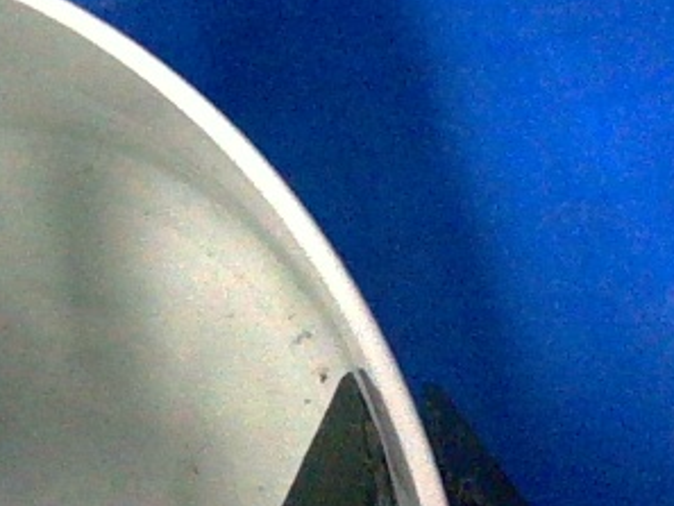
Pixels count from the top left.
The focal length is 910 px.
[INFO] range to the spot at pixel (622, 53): 299 mm
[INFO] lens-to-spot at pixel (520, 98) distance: 297 mm
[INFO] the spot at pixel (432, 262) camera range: 274 mm
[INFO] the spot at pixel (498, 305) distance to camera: 265 mm
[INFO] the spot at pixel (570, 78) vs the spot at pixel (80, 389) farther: the spot at pixel (570, 78)
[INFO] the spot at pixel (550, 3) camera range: 314 mm
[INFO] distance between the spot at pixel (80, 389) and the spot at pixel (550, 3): 249 mm
